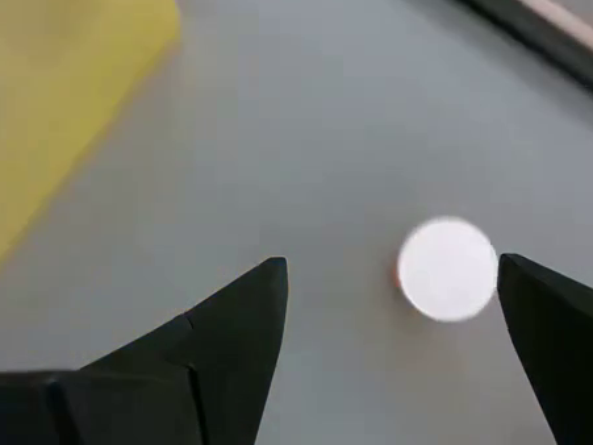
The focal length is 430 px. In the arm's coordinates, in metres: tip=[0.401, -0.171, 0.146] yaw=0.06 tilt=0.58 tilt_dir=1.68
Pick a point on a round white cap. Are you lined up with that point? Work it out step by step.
Round white cap: at (447, 265)
Where the gripper would land: (387, 292)
Error right in the picture ≈ 0.026 m
Error up in the picture ≈ 0.011 m
Picture right, in the arm's axes = (cos(yaw), sin(yaw)) = (cos(0.06), sin(0.06)) = (0.998, 0.060)
Picture up, in the arm's axes = (-sin(yaw), cos(yaw)) = (-0.060, 0.998)
Move = error right * picture right + error up * picture up = 0.026 * (0.998, 0.060) + 0.011 * (-0.060, 0.998) = (0.025, 0.013) m
Target = tip + move = (0.401, -0.171) + (0.025, 0.013) = (0.426, -0.158) m
Distance to move = sqrt(0.025^2 + 0.013^2) = 0.028 m
Lined up (within 0.02 m)? 0.028 >= 0.02, so no
